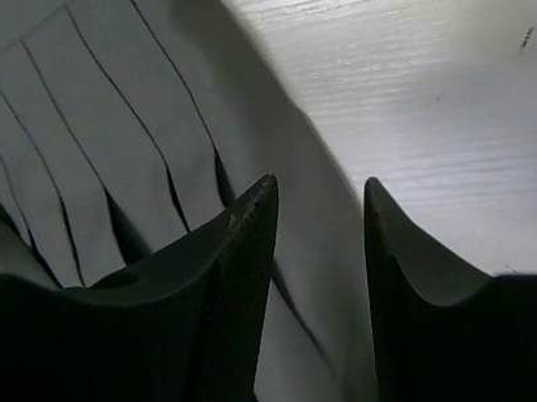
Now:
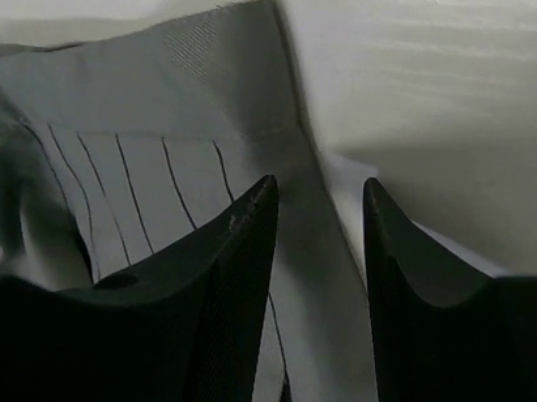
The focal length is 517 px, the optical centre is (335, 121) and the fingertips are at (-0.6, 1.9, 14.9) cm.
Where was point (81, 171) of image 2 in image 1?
out of view
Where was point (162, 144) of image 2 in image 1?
[67, 12]
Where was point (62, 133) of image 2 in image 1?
out of view
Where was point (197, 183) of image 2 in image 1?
[108, 25]
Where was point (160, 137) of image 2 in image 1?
[64, 7]
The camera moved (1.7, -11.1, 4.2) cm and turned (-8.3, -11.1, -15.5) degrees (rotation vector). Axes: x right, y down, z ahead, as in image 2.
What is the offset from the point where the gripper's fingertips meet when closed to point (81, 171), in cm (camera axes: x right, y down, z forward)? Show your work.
Match in image 1: out of view, so can't triangulate
Depth by eye ≈ 27.0 cm
Right of the camera = (x − centre x) × depth ÷ focal length = (81 − 335) × 27.0 ÷ 517 = -13.3 cm
Down from the camera = (y − centre y) × depth ÷ focal length = (171 − 121) × 27.0 ÷ 517 = 2.6 cm
From the fingertips = (right, down, depth) − fingertips = (-13.3, 2.6, 27.0) − (-0.6, 1.9, 14.9) = (-12.7, 0.7, 12.1) cm
If I closed now, would that point be between the fingertips? no
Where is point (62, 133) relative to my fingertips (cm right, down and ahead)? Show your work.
Match in image 1: out of view, so can't triangulate
Depth by eye ≈ 26.4 cm
Right of the camera ≈ -14.1 cm
Down from the camera ≈ 0.7 cm
From the fingertips = (right, down, depth) − fingertips = (-14.1, 0.7, 26.4) − (-0.6, 1.9, 14.9) = (-13.5, -1.2, 11.5) cm
If I closed now, would that point be between the fingertips? no
